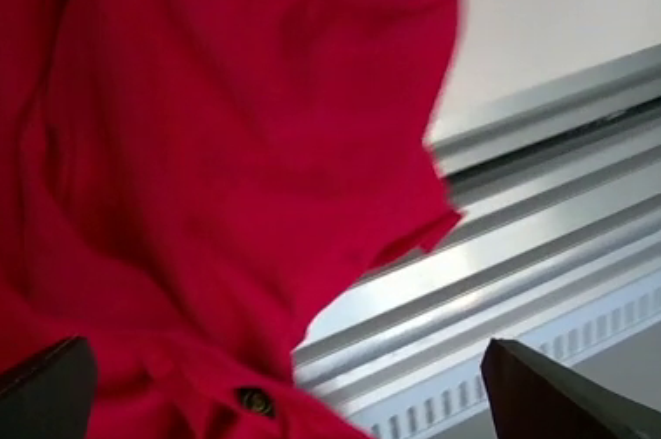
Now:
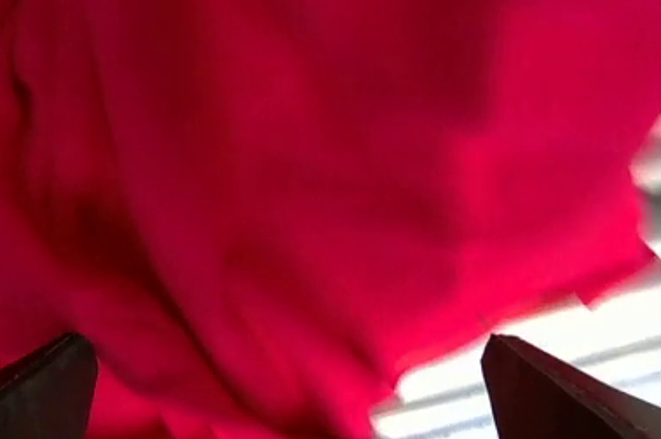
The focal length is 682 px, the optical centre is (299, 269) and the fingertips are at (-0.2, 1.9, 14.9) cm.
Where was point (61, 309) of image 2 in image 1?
[83, 276]
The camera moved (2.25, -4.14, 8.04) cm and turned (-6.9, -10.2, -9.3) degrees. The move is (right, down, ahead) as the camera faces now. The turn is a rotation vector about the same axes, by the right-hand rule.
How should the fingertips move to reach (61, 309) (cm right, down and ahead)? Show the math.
Same point in image 1: (83, 276)
Lens distortion: small
With the camera's turn undone = (83, 276) rotated by (6.9, 10.2, 9.3) degrees = (217, 171)
Shift in x = 217 − 61 = 156 px
Pixels from centre = 217 − 299 = -82 px
Depth = (focal length × move right − pixels from centre × move ahead) ÷ shift = (682 × 2.25 − (-82) × 8.04) ÷ 156 = (1534.5 − (-659.28)) ÷ 156 = 2193.78 ÷ 156 = 14.1 cm
Right of the camera = (x − centre x) × depth ÷ focal length = (61 − 299) × 14.1 ÷ 682 = -4.9 cm
Down from the camera = (y − centre y) × depth ÷ focal length = (309 − 269) × 14.1 ÷ 682 = 0.8 cm
Offset = (right, down, depth) − fingertips = (-4.9, 0.8, 14.1) − (-0.2, 1.9, 14.9) = (-4.7, -1.1, -0.8) cm
Would closing now pinch that exact spot? maybe
